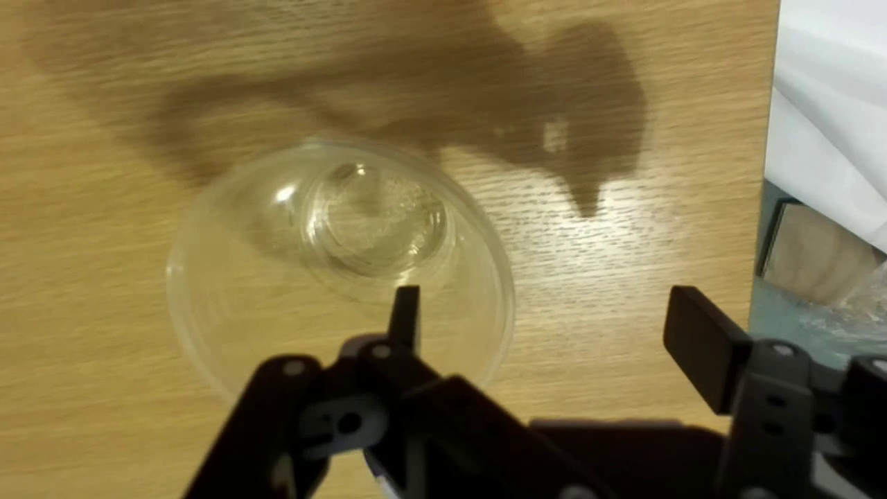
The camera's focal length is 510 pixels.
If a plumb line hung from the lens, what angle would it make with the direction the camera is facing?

24 degrees

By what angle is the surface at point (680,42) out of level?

0 degrees

